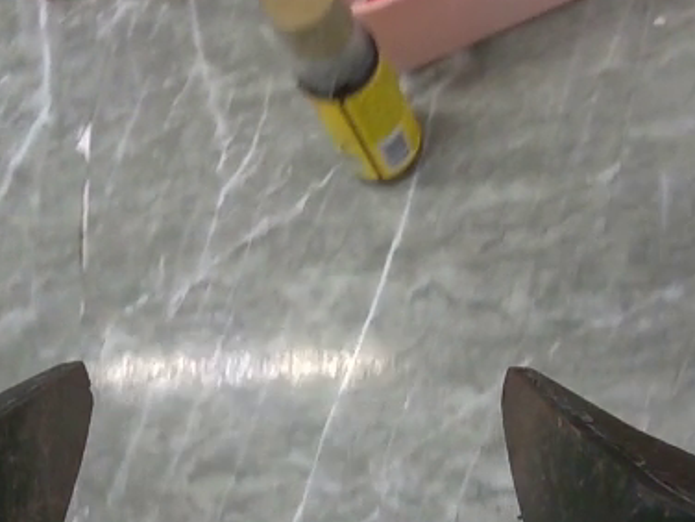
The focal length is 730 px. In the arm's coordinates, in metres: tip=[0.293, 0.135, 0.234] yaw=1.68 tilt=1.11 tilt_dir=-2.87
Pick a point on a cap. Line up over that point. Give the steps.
Cap: at (305, 6)
Where the gripper would land: (455, 420)
Gap right in the image ≈ -0.024 m
Gap up in the image ≈ 0.138 m
Image right, in the arm's axes = (cos(yaw), sin(yaw)) = (cos(1.68), sin(1.68)) = (-0.109, 0.994)
Image up, in the arm's axes = (-sin(yaw), cos(yaw)) = (-0.994, -0.109)
Move = gap right × image right + gap up × image up = -0.024 × (-0.109, 0.994) + 0.138 × (-0.994, -0.109) = (-0.135, -0.039) m
Target = tip + move = (0.293, 0.135) + (-0.135, -0.039) = (0.158, 0.096) m
Distance to move = √((-0.135)² + (-0.039)²) = 0.141 m
Lined up to begin with (within 0.02 m)? 0.141 ≥ 0.02, so no
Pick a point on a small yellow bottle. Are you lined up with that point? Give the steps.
Small yellow bottle: at (353, 89)
Where the gripper would land: (455, 420)
Gap right in the image ≈ -0.021 m
Gap up in the image ≈ 0.130 m
Image right, in the arm's axes = (cos(yaw), sin(yaw)) = (cos(1.68), sin(1.68)) = (-0.109, 0.994)
Image up, in the arm's axes = (-sin(yaw), cos(yaw)) = (-0.994, -0.109)
Move = gap right × image right + gap up × image up = -0.021 × (-0.109, 0.994) + 0.130 × (-0.994, -0.109) = (-0.127, -0.035) m
Target = tip + move = (0.293, 0.135) + (-0.127, -0.035) = (0.166, 0.100) m
Distance to move = √((-0.127)² + (-0.035)²) = 0.132 m
Lined up (within 0.02 m)? 0.132 ≥ 0.02, so no
